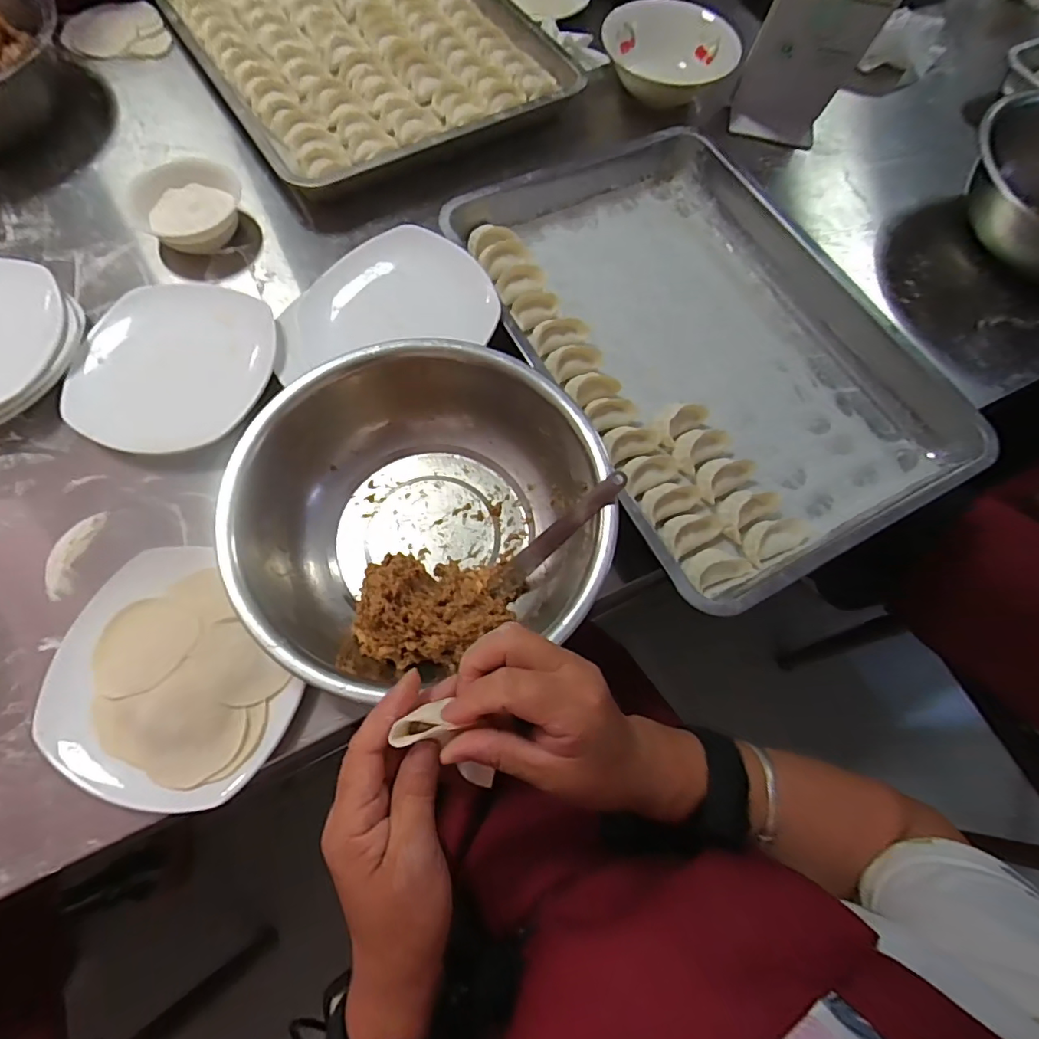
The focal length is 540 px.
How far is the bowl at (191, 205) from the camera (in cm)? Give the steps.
Endpoints: (128, 202), (239, 202)
Physical size ≈ 11.4 cm
Apparent size = 239 - 128 = 111 px
Distance = focal length × physical size / apparent size = 540 × 11.4 / 111 = 55.5 cm
